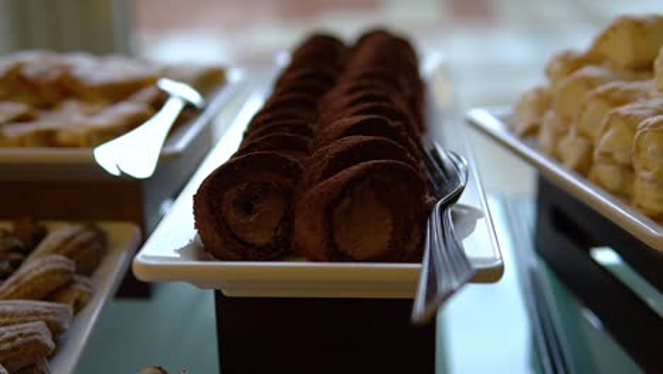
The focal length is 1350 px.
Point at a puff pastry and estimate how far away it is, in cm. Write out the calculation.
Position in the image: (581, 88)
Endpoints: (553, 106), (632, 74)
Span in pixels = √((632 - 553)² + (106 - 74)²) = 85 px
Actual span ≈ 6.4 cm
Distance = focal length × actual span / span in pixels = 1350 × 6.4 / 85 = 101.6 cm
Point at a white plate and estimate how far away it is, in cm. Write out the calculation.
Position in the image: (306, 275)
Endpoints: (133, 261), (488, 216)
Span in pixels = √((488 - 133)² + (261 - 216)²) = 358 px
Actual span ≈ 20.3 cm
Distance = focal length × actual span / span in pixels = 1350 × 20.3 / 358 = 76.6 cm
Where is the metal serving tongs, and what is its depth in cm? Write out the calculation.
Position in the image: (442, 235)
Endpoints: (429, 319), (446, 150)
Span in pixels = √((446 - 429)² + (319 - 150)²) = 170 px
Actual span ≈ 9.3 cm
Distance = focal length × actual span / span in pixels = 1350 × 9.3 / 170 = 73.9 cm
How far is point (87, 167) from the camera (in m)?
0.99
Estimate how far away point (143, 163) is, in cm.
94.9
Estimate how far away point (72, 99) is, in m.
1.16
